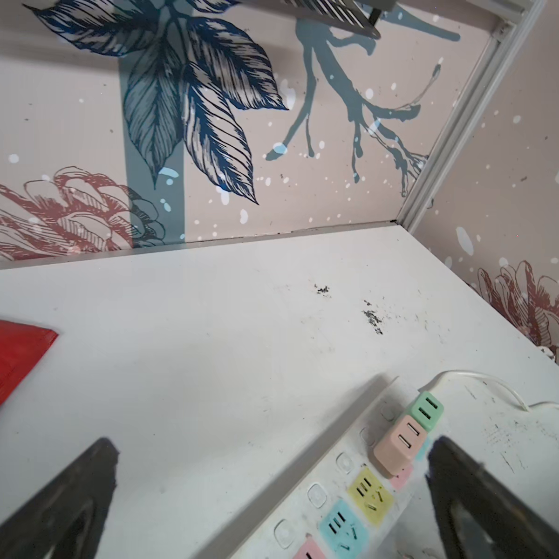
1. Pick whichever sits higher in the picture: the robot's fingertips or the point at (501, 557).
In the picture, the robot's fingertips appear higher than the point at (501, 557).
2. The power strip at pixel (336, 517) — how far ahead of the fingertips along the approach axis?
The power strip at pixel (336, 517): 9.3 centimetres.
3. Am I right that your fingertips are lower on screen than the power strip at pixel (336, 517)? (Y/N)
N.
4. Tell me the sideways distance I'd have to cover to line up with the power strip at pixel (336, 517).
My estimate is 5.9 centimetres right.
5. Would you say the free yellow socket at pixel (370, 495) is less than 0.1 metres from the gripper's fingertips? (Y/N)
N
